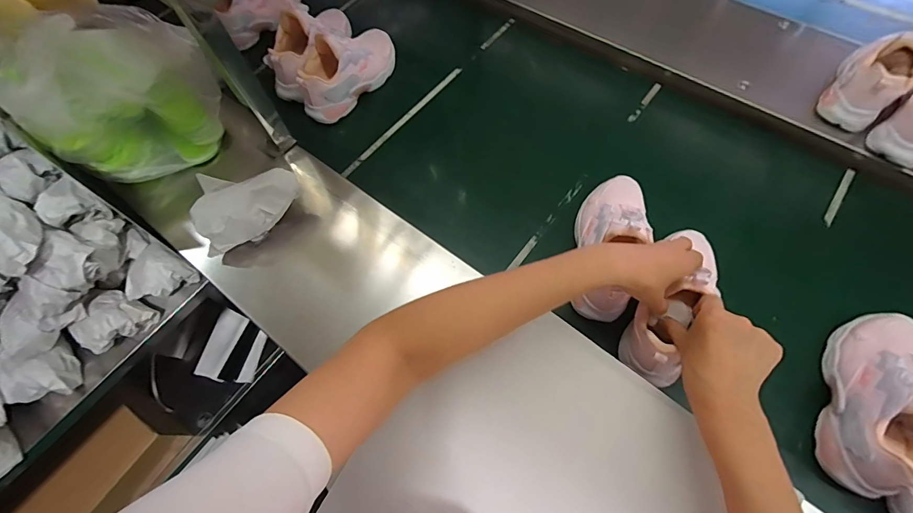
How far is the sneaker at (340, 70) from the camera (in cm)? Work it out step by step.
Edge pixels: (297, 70), (394, 70)
Real size across the line of sight ~ 17.3 cm
Size in pixels = 394 - 297 = 97 px
Focal length ~ 400 px
Distance from the camera = focal length * real size / size in pixels = 400 * 17.3 / 97 = 71.3 cm
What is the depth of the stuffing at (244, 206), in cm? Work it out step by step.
Edge pixels: (190, 209), (288, 209)
Real size across the line of sight ~ 13.8 cm
Size in pixels = 288 - 190 = 98 px
Distance from the camera = focal length * real size / size in pixels = 400 * 13.8 / 98 = 56.3 cm
